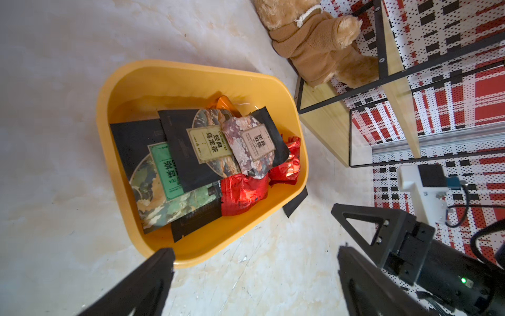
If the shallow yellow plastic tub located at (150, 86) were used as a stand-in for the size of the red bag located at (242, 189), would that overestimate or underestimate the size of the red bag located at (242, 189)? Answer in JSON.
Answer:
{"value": "overestimate"}
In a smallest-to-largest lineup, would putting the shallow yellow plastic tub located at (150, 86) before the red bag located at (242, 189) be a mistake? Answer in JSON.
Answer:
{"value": "yes"}
